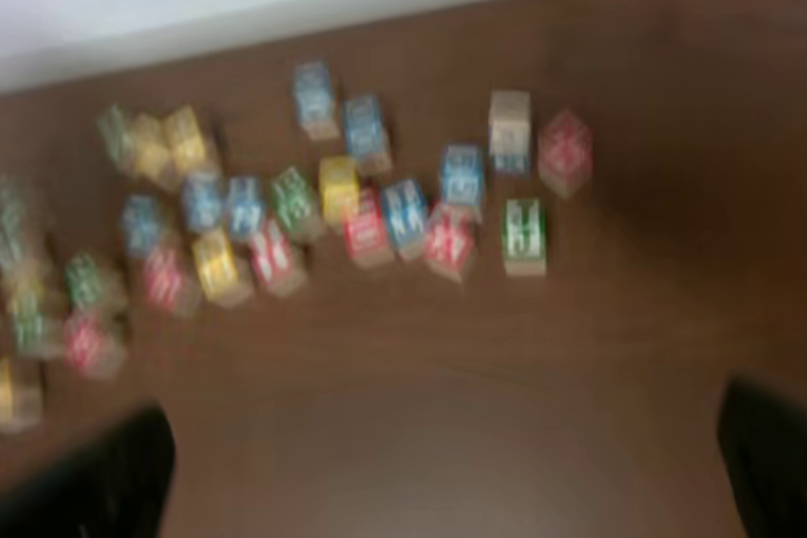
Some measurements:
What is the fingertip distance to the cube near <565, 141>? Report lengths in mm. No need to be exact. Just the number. 352
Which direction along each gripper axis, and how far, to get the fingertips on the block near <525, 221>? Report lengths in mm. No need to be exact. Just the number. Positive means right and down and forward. (69, 85, 298)
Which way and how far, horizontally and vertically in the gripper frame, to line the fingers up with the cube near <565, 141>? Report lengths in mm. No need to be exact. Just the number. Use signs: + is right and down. (102, 34)
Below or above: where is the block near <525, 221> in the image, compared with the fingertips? above
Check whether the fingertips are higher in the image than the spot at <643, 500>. yes
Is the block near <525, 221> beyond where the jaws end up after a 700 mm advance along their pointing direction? no
